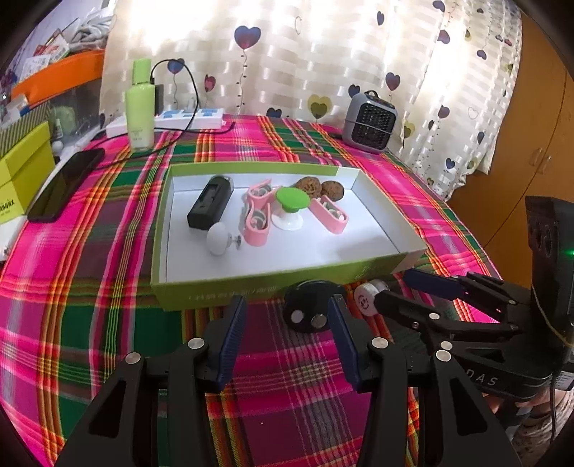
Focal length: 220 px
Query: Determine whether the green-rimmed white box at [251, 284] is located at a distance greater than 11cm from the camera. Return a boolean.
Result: true
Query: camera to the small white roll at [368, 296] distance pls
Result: 15.9cm
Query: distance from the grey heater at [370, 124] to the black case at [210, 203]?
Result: 39.8cm
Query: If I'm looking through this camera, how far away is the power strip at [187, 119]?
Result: 33.6cm
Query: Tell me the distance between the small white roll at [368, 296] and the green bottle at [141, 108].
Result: 37.1cm
